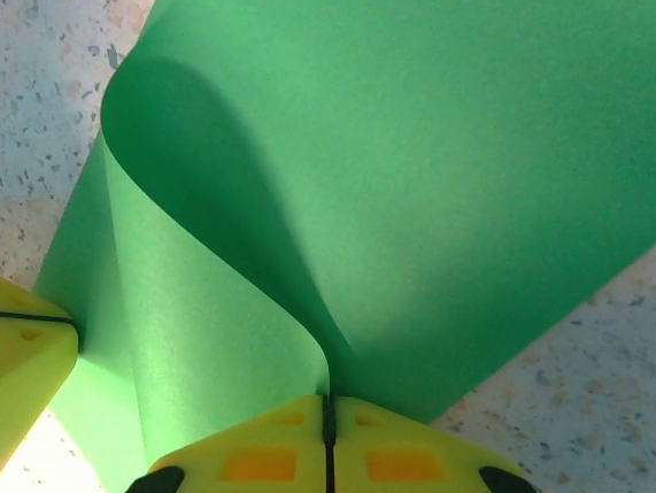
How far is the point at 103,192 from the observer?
0.11m

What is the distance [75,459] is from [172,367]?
6.7cm

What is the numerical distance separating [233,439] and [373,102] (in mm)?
60

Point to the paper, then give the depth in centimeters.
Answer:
[414,144], 7.6 centimeters

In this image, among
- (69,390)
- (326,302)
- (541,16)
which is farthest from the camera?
(69,390)

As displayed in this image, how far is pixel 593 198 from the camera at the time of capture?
0.220ft

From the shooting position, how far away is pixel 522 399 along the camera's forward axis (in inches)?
3.06

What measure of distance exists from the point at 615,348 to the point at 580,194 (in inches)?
0.98

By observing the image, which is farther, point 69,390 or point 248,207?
point 69,390

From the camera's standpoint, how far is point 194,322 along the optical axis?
0.10 metres

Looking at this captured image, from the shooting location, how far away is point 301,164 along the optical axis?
0.08 meters

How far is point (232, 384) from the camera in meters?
0.10

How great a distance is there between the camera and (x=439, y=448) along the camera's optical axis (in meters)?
0.07

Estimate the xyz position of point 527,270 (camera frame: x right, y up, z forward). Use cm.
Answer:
(3.2, -0.4, 7.3)

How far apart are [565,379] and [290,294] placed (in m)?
0.05

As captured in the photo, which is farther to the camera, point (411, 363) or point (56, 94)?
point (56, 94)

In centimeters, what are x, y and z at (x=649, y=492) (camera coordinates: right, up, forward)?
(5.2, -4.0, 7.3)

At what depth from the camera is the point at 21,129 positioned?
0.12 metres
